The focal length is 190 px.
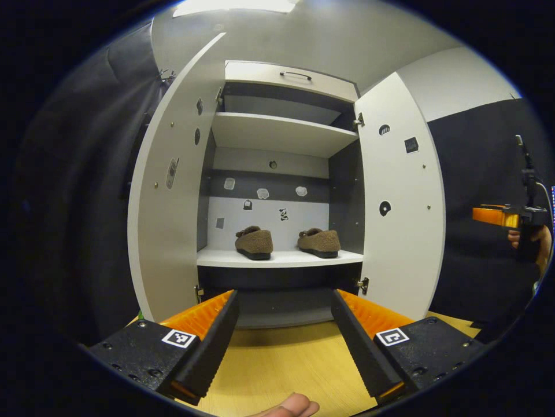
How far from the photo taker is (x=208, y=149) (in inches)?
20.95

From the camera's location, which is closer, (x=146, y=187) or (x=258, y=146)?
(x=146, y=187)

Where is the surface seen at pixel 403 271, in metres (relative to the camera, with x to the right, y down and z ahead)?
(0.282, 0.158, 0.321)

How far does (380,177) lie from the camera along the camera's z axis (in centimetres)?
42.8

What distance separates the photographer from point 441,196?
243mm

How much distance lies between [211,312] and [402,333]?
118 millimetres

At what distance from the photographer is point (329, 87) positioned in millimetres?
502

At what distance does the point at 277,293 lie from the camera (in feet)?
2.01

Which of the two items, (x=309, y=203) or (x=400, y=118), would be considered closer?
(x=400, y=118)

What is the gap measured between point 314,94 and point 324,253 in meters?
0.58

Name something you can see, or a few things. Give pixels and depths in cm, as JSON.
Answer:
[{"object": "top drawer", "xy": [290, 78], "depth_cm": 47.8}]

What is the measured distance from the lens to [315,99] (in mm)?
543

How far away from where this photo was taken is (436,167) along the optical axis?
251 millimetres

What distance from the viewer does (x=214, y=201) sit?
663mm

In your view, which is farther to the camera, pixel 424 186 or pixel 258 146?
pixel 258 146

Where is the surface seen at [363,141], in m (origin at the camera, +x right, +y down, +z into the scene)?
(0.266, -0.238, 0.495)

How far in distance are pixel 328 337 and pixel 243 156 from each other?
0.80 meters

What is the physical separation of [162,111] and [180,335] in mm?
249
